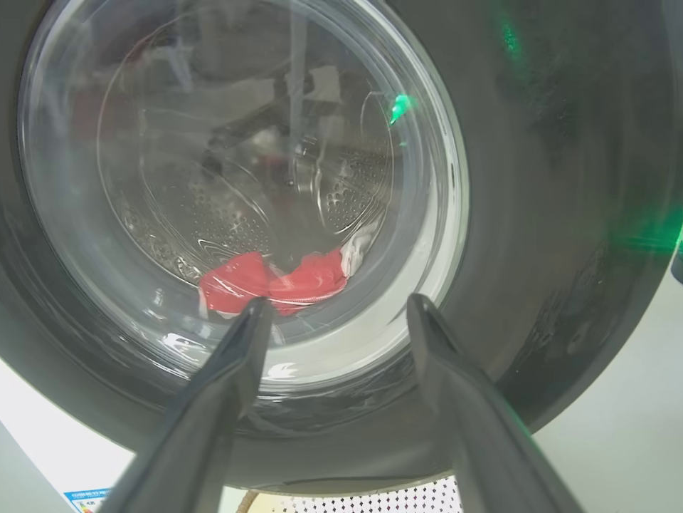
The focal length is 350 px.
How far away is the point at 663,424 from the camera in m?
0.559

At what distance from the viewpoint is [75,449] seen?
0.370 m

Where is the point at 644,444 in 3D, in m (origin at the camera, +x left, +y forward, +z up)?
(-0.496, 0.534, -0.306)

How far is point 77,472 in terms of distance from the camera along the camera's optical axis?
0.387 meters

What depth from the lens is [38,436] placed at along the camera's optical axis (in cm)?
35.5

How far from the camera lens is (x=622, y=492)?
471mm

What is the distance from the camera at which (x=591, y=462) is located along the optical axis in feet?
1.702

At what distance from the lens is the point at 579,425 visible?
0.578 m

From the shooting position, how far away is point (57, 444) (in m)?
0.364

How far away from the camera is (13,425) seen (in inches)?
13.57
